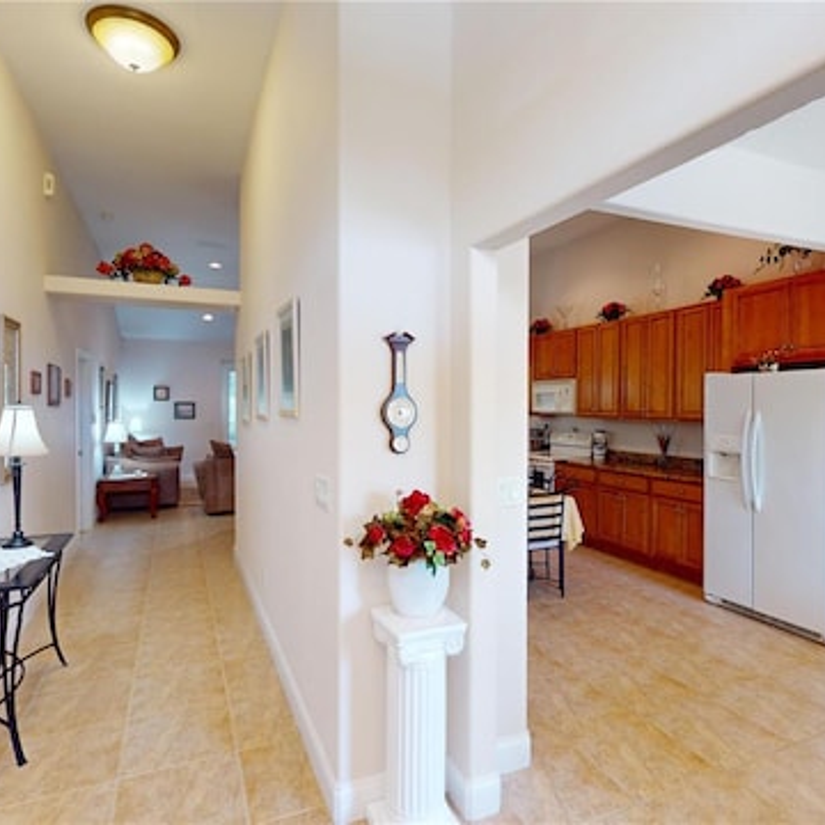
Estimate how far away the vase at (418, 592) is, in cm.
181.1
